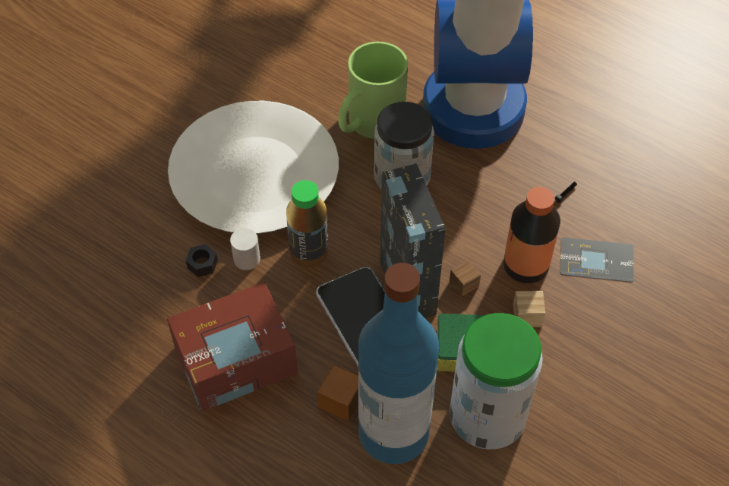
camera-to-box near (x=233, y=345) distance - 119 cm
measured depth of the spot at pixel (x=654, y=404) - 123 cm
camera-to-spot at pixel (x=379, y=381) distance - 104 cm
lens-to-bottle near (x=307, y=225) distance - 126 cm
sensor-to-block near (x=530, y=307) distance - 126 cm
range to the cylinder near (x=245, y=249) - 129 cm
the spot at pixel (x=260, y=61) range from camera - 152 cm
